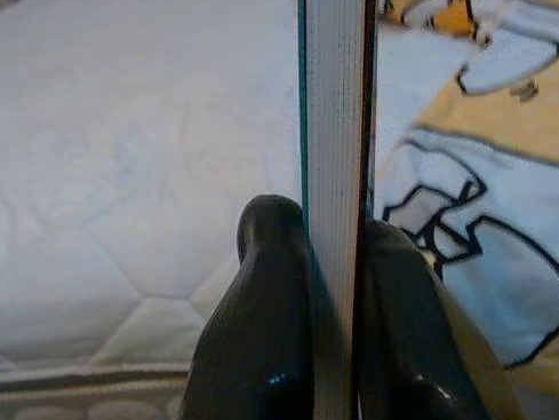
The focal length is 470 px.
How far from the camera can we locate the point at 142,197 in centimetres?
42.8

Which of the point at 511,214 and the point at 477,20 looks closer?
the point at 511,214

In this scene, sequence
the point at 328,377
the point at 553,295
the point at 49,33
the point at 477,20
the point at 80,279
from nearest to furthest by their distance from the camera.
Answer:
the point at 328,377
the point at 553,295
the point at 80,279
the point at 477,20
the point at 49,33

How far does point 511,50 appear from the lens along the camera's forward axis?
17.23 inches

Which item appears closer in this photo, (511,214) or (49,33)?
(511,214)

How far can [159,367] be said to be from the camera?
1.237 ft

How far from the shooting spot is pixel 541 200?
0.324 m

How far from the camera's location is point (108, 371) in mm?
384

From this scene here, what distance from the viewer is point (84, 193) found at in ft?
1.465

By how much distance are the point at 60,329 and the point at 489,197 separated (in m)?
0.348

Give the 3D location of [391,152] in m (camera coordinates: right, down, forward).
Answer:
(0.094, -0.048, 0.386)

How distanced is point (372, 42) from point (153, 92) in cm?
56.1

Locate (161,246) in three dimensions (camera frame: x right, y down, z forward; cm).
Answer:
(-9.7, 3.0, 38.9)

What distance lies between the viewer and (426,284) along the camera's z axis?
0.071 metres

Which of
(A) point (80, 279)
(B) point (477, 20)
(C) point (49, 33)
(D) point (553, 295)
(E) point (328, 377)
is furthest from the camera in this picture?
(C) point (49, 33)

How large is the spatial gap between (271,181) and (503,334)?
0.704ft

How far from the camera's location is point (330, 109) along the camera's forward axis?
0.074 m

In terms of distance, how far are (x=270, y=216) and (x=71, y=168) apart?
1.481 feet

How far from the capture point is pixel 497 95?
1.318 feet

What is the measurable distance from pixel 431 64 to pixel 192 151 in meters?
0.272

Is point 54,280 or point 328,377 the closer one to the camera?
point 328,377

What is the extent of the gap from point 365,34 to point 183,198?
360 millimetres

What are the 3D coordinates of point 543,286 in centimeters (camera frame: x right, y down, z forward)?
(17.5, 5.1, 30.6)
